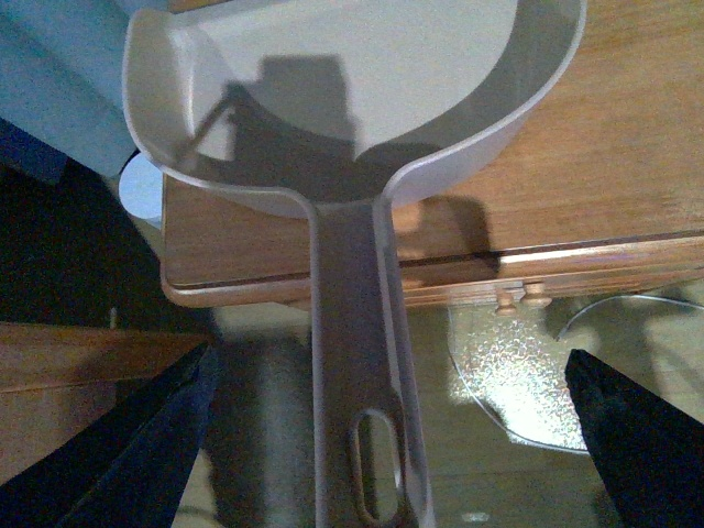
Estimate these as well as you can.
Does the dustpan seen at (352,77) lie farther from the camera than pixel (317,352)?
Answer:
yes
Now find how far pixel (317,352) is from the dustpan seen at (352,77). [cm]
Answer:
17 centimeters
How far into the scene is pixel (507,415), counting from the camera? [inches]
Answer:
26 inches
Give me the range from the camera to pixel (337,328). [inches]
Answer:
6 inches
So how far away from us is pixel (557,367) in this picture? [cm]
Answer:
65 centimeters
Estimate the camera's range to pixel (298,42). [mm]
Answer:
257 millimeters
